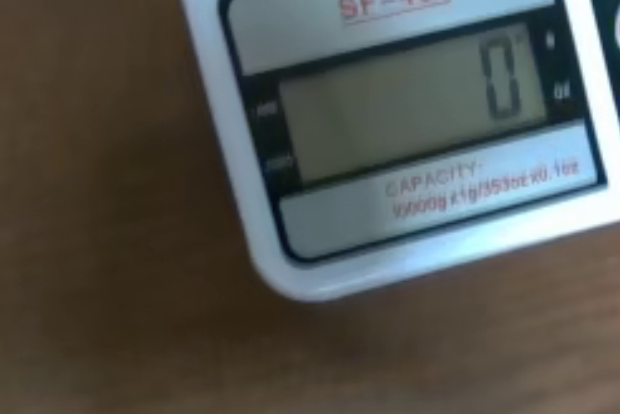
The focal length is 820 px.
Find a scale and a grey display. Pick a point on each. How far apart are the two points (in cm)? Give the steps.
Scale: at (535, 44), depth ≈ 16.3 cm
Grey display: at (419, 102), depth ≈ 16.1 cm
Difference across the image ≈ 2.6 cm
Depth difference = 16.3 - 16.1 = 0.2 cm
Distance = √(difference across the image² + depth difference²) = √(2.6² + 0.2²) = 2.6 cm
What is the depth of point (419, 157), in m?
0.162
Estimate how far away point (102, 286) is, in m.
0.169
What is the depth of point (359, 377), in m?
0.174
